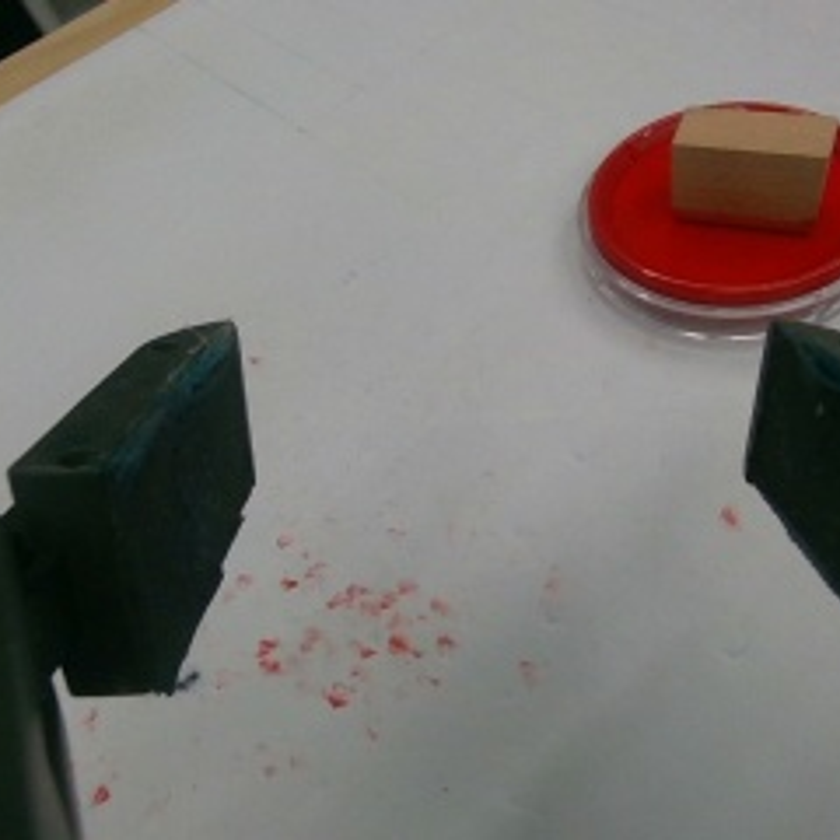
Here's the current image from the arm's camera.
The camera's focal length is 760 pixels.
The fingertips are 7.0 cm off the work surface.
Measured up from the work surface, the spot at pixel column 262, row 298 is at 0.0 cm.
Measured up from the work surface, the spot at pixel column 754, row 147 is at 3.5 cm.
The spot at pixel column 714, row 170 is 2.9 cm above the work surface.
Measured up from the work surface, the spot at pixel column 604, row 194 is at 1.5 cm.
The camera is 15.4 cm above the work surface.
